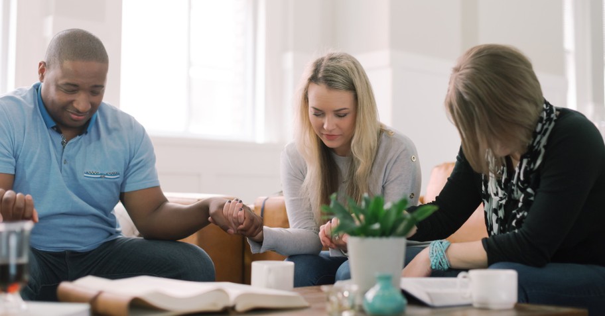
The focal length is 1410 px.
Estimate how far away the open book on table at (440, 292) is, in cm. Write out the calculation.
Edge pixels: (401, 289), (470, 289)
Actual span ≈ 14.5 cm
Apparent span = 470 − 401 = 69 px
Distance = focal length × actual span / apparent span = 1410 × 14.5 / 69 = 296.3 cm
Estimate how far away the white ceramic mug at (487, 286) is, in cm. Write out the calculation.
Edge pixels: (464, 275), (517, 275)
Actual span ≈ 10.9 cm
Apparent span = 517 − 464 = 53 px
Distance = focal length × actual span / apparent span = 1410 × 10.9 / 53 = 290.0 cm
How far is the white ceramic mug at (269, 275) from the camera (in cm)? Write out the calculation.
Edge pixels: (250, 275), (294, 275)
Actual span ≈ 9.5 cm
Apparent span = 294 − 250 = 44 px
Distance = focal length × actual span / apparent span = 1410 × 9.5 / 44 = 304.4 cm
